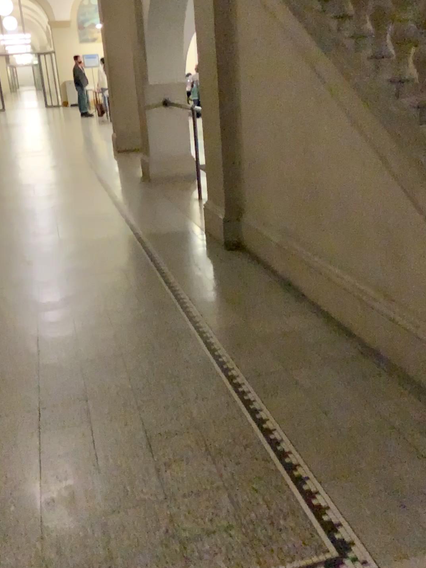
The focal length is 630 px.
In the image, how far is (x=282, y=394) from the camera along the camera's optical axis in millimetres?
2725

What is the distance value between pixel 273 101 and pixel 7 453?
2553 millimetres

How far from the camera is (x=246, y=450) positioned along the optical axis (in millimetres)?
2336

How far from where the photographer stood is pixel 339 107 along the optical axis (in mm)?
3003

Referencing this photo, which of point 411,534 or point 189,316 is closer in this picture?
point 411,534

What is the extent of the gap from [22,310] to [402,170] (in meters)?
2.50

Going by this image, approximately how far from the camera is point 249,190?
15.2 feet

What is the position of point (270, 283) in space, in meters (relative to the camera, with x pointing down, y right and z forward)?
(0.00, 0.38, 4.13)

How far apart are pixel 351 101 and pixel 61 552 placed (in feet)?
7.21

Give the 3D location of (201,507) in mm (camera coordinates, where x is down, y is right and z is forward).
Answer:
(729, -36, 2055)

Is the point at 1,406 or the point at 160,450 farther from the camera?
the point at 1,406

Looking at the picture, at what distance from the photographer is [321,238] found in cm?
346

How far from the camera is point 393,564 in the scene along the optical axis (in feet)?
5.76

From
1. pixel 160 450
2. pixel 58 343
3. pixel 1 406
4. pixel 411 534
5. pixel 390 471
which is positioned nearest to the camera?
pixel 411 534

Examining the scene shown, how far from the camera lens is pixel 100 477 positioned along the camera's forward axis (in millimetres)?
2245

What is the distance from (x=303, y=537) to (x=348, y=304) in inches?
60.8

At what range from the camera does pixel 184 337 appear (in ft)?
11.1

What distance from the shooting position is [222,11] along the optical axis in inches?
183

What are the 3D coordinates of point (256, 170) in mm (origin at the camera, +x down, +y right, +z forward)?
(-798, 301, 4436)

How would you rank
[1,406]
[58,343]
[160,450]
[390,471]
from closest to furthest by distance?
[390,471]
[160,450]
[1,406]
[58,343]

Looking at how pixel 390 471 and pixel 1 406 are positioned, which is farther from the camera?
pixel 1 406

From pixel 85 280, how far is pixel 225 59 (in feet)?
6.43

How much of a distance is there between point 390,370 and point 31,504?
64.1 inches
